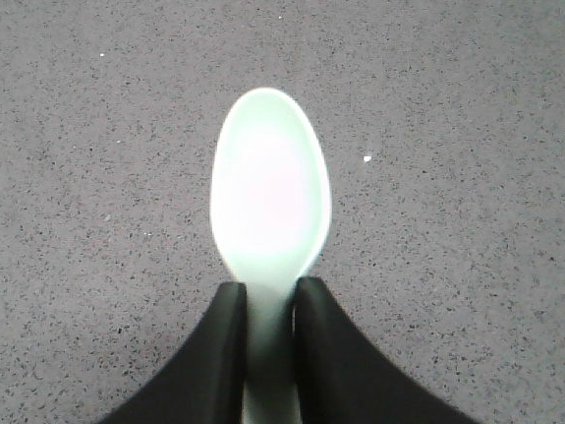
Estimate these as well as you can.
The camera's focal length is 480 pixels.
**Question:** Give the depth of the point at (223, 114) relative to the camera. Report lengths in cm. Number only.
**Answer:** 42.8

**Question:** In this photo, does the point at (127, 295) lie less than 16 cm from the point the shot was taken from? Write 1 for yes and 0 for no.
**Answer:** 0

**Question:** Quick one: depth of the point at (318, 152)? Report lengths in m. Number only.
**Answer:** 0.123

